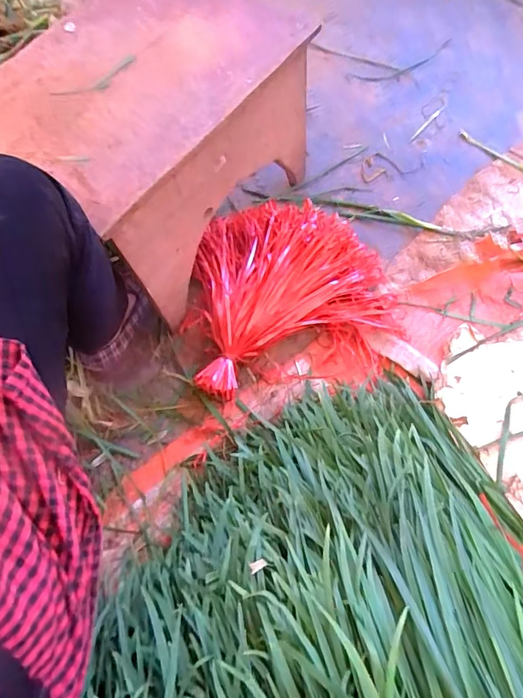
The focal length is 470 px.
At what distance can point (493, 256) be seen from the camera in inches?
31.74

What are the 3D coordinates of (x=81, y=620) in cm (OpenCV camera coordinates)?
(-13.5, 20.3, 38.8)

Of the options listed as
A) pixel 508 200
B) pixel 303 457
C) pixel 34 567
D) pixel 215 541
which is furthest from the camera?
pixel 508 200

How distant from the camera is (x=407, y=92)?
1.020 meters

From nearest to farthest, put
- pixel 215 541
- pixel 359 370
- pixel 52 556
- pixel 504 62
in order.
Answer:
pixel 52 556, pixel 215 541, pixel 359 370, pixel 504 62

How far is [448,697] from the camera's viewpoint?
0.354 meters

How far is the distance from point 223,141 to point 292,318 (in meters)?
0.293

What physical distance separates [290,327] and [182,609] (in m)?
0.427

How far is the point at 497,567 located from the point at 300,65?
0.718 metres

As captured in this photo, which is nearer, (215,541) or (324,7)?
(215,541)

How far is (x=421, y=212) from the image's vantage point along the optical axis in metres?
0.912

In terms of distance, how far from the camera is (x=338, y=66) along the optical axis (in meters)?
1.070

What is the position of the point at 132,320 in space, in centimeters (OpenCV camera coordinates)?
(-21.6, -5.2, 80.9)

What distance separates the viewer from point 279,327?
0.770 m

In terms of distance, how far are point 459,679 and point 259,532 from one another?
8.15 inches

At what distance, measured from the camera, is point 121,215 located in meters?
0.556

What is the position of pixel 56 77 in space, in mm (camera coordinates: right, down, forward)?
(-287, -384, 647)

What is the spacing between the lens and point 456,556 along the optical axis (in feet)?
1.498

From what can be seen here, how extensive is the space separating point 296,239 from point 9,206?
49.5cm

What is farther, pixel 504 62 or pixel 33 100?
pixel 504 62

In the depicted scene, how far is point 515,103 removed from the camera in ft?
3.170

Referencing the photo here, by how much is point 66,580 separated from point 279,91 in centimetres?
66.1

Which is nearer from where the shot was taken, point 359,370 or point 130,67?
point 130,67
